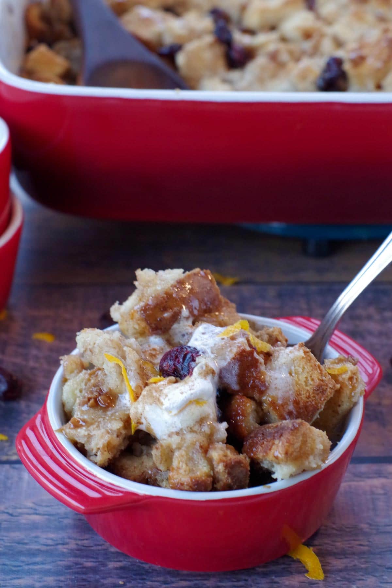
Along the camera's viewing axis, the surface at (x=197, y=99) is 17.5 inches out.
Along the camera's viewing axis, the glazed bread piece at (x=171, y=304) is 14.1 inches out.
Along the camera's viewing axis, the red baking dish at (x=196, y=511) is 12.1 inches out.
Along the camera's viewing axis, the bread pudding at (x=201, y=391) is 12.4 inches out.
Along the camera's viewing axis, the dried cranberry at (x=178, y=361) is 13.1 inches out.
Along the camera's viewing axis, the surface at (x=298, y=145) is 18.1 inches out.
